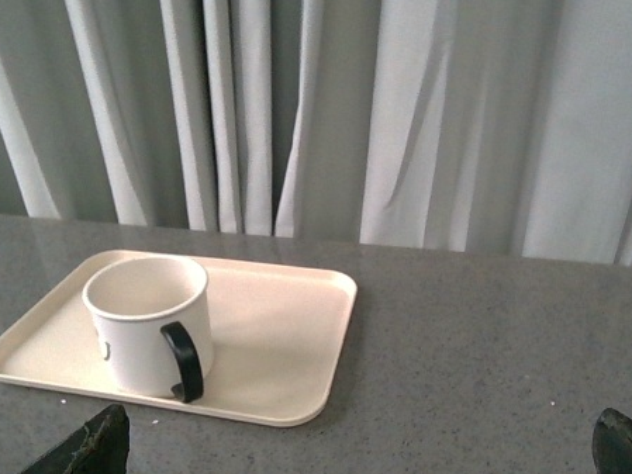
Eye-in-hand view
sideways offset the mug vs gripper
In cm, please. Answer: left: 12.7
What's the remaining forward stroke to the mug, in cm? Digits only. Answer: 26.6
